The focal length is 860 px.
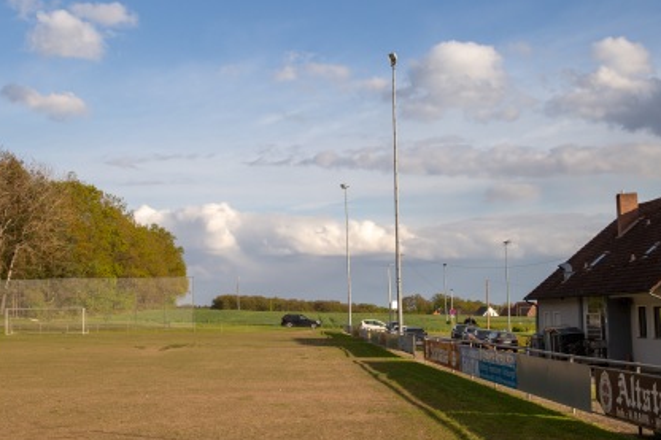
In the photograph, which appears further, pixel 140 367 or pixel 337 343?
pixel 337 343

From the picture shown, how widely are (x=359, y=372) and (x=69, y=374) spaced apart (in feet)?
32.6

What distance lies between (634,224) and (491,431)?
93.8 ft

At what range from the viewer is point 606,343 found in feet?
116

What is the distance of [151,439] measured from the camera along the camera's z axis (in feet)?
45.9

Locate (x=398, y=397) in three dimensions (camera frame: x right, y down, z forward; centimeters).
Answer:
(163, 430, 2066)

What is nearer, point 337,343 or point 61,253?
point 337,343

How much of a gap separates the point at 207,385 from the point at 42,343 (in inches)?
1305

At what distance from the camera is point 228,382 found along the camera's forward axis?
83.7 ft

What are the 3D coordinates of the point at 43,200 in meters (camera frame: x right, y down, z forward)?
(-26.04, -1.73, 77.32)

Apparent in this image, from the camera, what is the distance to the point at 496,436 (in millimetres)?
14364

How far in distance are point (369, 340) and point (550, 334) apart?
21012 mm

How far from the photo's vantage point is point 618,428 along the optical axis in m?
15.8

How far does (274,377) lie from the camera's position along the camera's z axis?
27.5 m

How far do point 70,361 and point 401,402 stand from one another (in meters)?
20.9

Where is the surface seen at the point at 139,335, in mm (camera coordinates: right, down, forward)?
(-14763, 8947, 65611)

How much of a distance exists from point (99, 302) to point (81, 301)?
1.45 metres

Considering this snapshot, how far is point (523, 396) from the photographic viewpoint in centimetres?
2243

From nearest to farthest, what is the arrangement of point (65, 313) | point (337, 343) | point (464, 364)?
point (464, 364) → point (337, 343) → point (65, 313)

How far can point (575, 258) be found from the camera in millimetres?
44474

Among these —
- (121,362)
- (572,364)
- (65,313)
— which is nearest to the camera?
(572,364)

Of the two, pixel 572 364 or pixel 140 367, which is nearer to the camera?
pixel 572 364

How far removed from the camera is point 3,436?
14.4 metres
